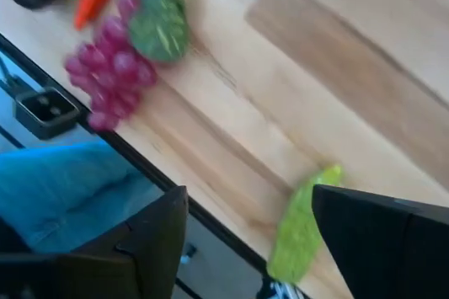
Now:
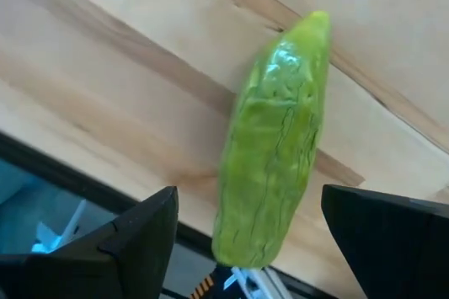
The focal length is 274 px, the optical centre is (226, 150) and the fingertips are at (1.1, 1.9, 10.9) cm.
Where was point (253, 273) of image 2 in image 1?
[287, 290]
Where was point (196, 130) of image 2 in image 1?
[270, 201]
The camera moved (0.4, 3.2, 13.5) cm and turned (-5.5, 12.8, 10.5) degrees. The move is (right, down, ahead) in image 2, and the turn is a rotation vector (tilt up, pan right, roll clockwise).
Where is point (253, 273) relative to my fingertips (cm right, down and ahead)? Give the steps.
Match in image 1: (287, 290)
Lens distortion: small
Corrected for the turn = (287, 290) rotated by (5.5, -12.8, -10.5) degrees = (244, 248)
Shift in y = 248 - 273 = -25 px
Pixels from centre = 248 - 150 = 98 px
Depth = (focal length * move down - pixels from centre * move ahead) / shift = (274 * 3.2 - 98 * 13.5) / (-25) = (876.8 - 1323) / (-25) = -446.2 / (-25) = 17.8 cm
Right of the camera = (x - centre x) * depth / focal length = (253 - 226) * 17.8 / 274 = 1.8 cm
Down from the camera = (y - centre y) * depth / focal length = (273 - 150) * 17.8 / 274 = 8.0 cm
Offset = (right, down, depth) - fingertips = (1.8, 8.0, 17.8) - (1.1, 1.9, 10.9) = (0.7, 6.1, 6.9) cm
Is that point where the fingertips would close? no
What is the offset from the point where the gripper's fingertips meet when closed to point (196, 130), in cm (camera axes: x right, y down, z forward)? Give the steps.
Match in image 1: (270, 201)
Lens distortion: small
Corrected for the turn = (270, 201) rotated by (5.5, -12.8, -10.5) degrees = (214, 171)
Shift in y = 171 - 130 = 41 px
Pixels from centre = 171 - 150 = 21 px
Depth = (focal length * move down - pixels from centre * move ahead) / shift = (274 * 3.2 - 21 * 13.5) / 41 = (876.8 - 283.5) / 41 = 593.3 / 41 = 14.5 cm
Right of the camera = (x - centre x) * depth / focal length = (196 - 226) * 14.5 / 274 = -1.6 cm
Down from the camera = (y - centre y) * depth / focal length = (130 - 150) * 14.5 / 274 = -1.1 cm
Offset = (right, down, depth) - fingertips = (-1.6, -1.1, 14.5) - (1.1, 1.9, 10.9) = (-2.7, -3.0, 3.6) cm
Is that point where the fingertips would close? no
